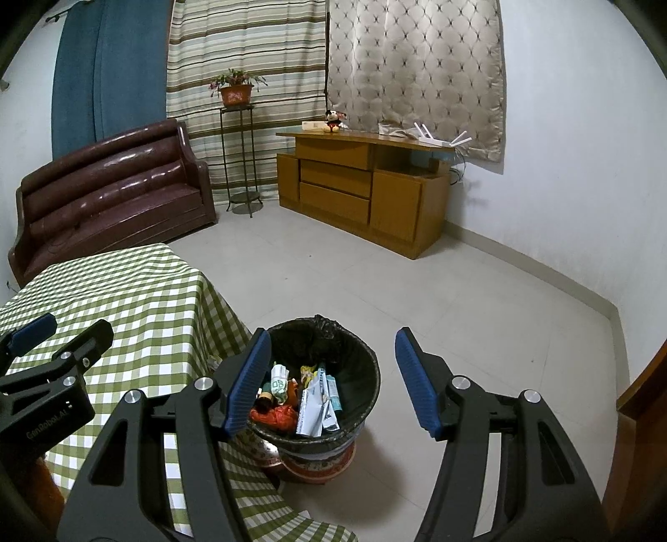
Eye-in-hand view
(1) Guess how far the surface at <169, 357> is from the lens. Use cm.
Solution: approx. 21.3cm
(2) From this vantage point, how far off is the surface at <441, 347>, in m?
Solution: approx. 0.923m
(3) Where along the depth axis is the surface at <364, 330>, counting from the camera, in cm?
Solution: approx. 101.3cm
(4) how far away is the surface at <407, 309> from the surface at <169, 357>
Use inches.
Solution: approx. 40.8in
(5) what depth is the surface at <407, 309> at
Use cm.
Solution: approx. 111.7cm
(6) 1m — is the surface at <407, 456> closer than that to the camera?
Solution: yes
